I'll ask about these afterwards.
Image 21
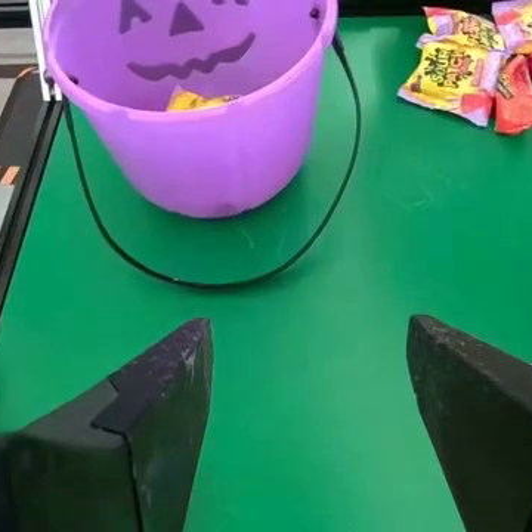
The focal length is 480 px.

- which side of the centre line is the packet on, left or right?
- right
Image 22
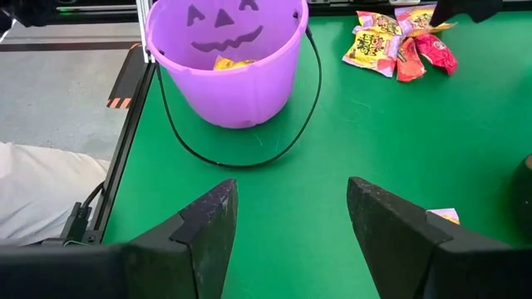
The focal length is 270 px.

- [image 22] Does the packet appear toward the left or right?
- right
